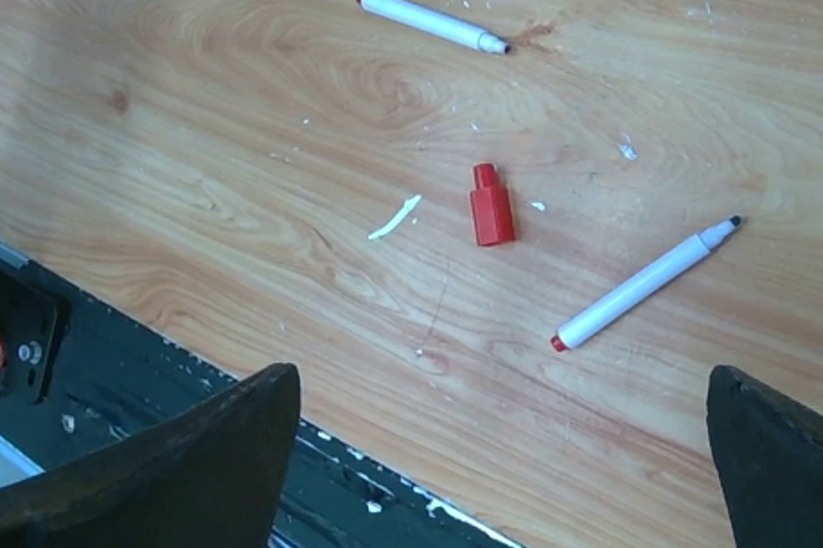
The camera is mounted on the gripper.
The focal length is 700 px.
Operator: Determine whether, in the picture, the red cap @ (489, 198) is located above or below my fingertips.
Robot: In the picture, the red cap @ (489, 198) is above the fingertips.
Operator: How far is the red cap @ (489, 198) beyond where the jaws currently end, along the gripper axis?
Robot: Something like 13 cm.
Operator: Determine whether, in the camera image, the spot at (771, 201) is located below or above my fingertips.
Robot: The spot at (771, 201) appears above the fingertips in the camera image.
